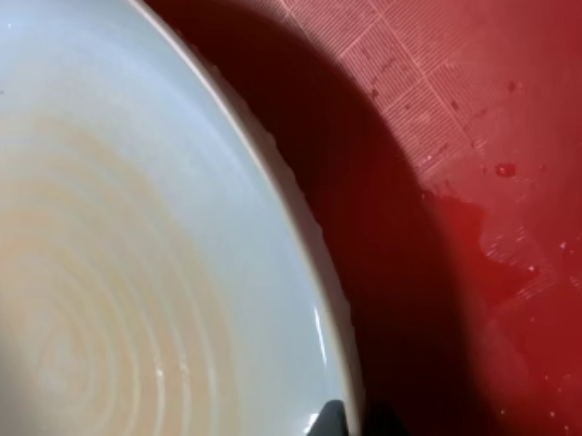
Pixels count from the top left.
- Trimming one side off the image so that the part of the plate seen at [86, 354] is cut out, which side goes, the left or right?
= left
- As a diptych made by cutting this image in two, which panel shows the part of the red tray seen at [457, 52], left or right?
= right
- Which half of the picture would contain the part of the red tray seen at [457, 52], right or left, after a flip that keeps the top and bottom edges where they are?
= left
